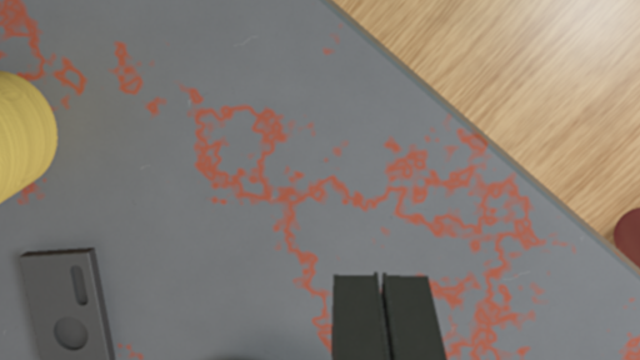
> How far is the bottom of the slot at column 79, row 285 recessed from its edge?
0.4 cm
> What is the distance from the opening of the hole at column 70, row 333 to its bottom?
0.4 cm
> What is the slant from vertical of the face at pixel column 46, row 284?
90°
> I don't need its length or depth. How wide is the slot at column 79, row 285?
0.8 cm
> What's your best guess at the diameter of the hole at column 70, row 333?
2.2 cm
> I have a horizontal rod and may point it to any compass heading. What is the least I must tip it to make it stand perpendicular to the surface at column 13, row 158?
2°
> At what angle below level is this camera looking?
73°
